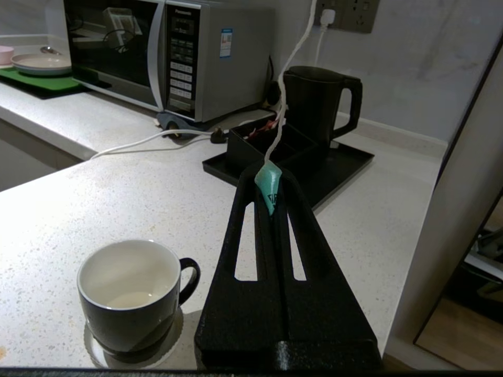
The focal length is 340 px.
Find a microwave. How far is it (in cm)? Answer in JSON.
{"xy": [167, 54], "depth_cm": 79.7}
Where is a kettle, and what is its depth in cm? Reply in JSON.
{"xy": [314, 84], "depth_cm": 70.5}
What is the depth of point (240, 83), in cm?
94.0
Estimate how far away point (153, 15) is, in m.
0.775
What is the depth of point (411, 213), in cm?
64.8
